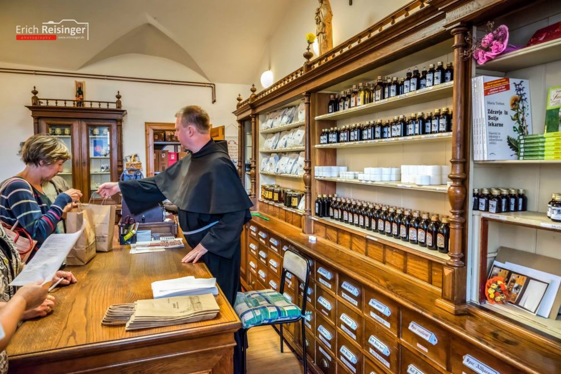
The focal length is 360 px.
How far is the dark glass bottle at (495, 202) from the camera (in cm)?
153.0
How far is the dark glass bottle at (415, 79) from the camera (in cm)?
203.3
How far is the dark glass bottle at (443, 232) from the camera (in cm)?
182.8
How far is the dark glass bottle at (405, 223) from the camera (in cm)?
209.2
